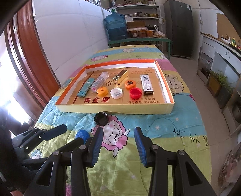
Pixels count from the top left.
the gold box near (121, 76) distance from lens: 26.4 centimeters
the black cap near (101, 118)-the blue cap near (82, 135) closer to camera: The blue cap
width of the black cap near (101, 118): 3.1 centimeters
